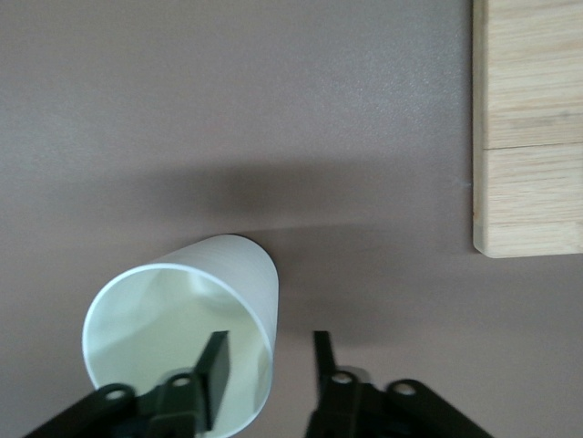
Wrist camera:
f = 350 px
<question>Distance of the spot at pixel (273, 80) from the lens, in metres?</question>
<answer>about 0.183 metres</answer>
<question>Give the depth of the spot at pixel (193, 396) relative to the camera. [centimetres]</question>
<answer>about 10.8 centimetres</answer>
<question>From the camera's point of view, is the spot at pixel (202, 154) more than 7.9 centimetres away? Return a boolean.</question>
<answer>true</answer>
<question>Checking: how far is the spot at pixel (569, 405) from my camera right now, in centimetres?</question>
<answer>about 20.6 centimetres</answer>
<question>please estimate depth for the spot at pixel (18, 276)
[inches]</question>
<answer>about 8.8 inches</answer>
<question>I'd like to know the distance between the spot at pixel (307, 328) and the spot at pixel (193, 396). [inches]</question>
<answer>about 4.4 inches</answer>
